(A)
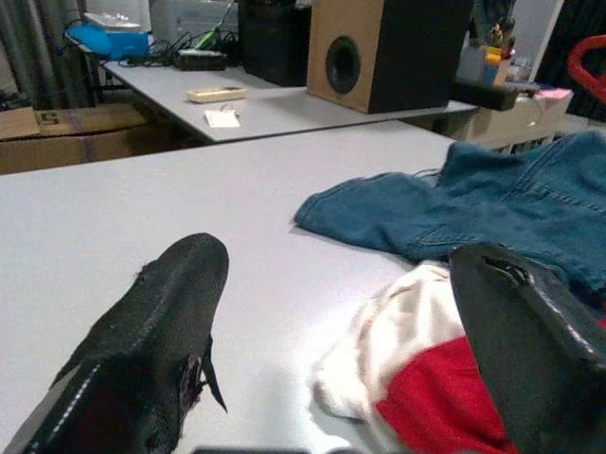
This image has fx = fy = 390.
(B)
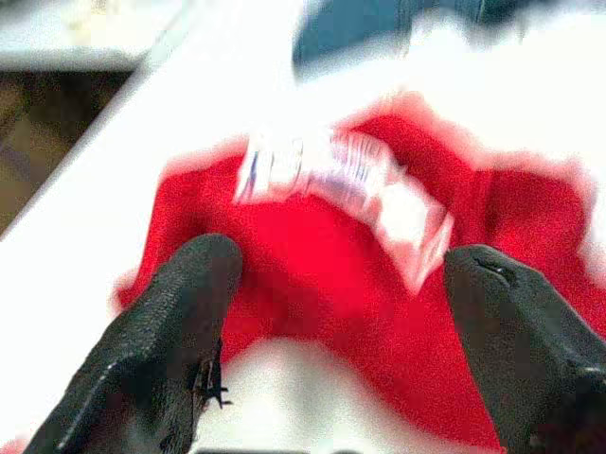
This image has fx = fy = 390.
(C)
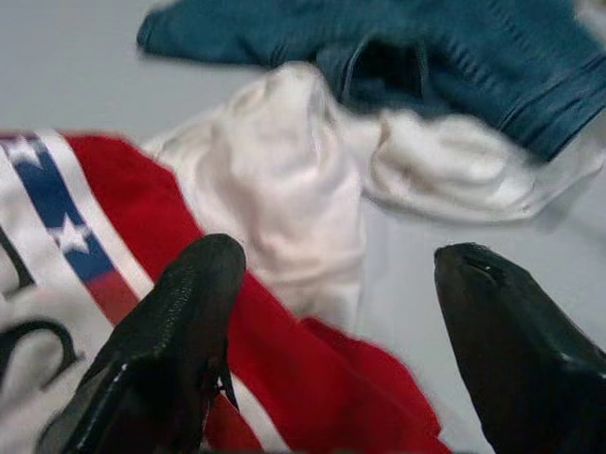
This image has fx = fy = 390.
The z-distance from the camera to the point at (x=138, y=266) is 15 cm.
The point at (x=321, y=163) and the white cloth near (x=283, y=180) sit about 2 cm from each other.
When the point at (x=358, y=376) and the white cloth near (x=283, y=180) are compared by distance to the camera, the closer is the point at (x=358, y=376).
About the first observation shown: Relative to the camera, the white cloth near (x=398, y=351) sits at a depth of 21 cm.
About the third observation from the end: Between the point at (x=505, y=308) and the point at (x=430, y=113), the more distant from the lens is the point at (x=430, y=113).
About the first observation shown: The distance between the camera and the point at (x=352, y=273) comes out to 32 cm.
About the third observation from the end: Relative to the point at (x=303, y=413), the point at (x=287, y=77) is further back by 74 cm.
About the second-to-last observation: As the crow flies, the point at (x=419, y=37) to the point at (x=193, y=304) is 38 cm.
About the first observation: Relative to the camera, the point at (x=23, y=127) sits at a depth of 99 cm.
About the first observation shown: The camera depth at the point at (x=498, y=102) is 90 cm.
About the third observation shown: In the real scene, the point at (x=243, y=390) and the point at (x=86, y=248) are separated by 8 cm, point to point.
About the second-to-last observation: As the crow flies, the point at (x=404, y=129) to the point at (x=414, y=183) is 5 cm.
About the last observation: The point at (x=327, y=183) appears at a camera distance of 18 cm.
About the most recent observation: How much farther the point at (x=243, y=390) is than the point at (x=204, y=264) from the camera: 5 cm.
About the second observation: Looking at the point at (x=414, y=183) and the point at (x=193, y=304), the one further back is the point at (x=414, y=183).
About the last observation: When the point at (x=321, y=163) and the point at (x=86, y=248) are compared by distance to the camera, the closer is the point at (x=86, y=248).
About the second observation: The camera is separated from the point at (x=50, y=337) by 32 cm.
